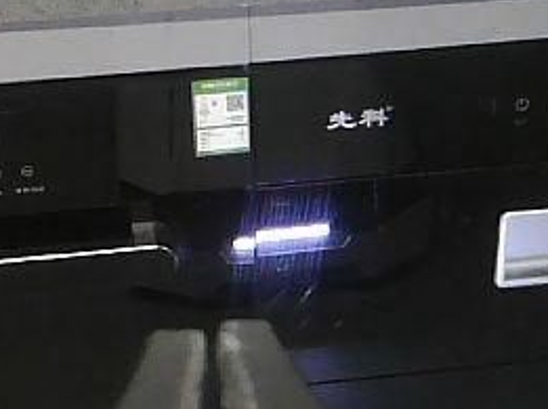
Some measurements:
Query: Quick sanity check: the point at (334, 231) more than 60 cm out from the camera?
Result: yes
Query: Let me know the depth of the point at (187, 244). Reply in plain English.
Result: The distance between the lens and the point at (187, 244) is 86.0 cm.
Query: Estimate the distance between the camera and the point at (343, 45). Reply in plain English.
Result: The point at (343, 45) sits 77.9 cm from the camera.
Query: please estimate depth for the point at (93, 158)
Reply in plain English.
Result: The point at (93, 158) has a depth from the camera of 80.9 cm.
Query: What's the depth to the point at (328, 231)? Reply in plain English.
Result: The point at (328, 231) has a depth from the camera of 87.9 cm.
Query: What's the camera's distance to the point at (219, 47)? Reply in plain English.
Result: The camera is separated from the point at (219, 47) by 78.4 cm.
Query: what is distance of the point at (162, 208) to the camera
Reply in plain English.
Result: Along the camera's viewing axis, the point at (162, 208) is 84.1 cm out.
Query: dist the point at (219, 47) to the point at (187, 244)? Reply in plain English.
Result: Taking depth into account, the point at (219, 47) and the point at (187, 244) are 17.3 cm apart.
